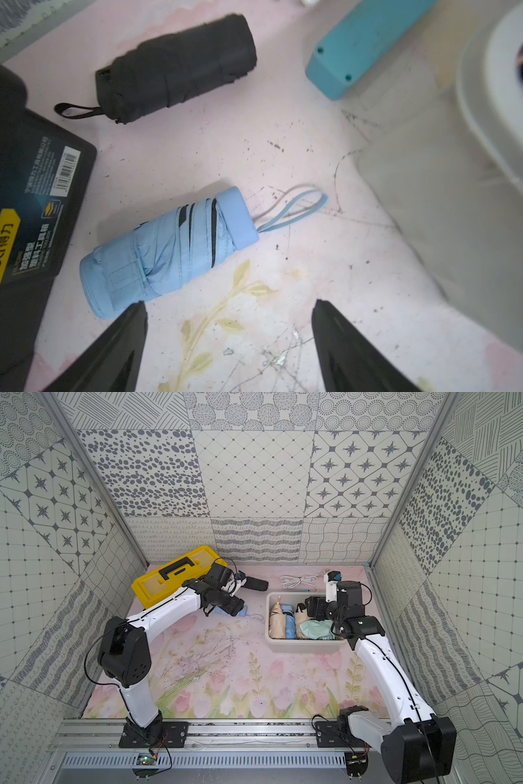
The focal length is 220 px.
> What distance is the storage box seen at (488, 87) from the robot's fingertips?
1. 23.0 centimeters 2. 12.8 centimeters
2.
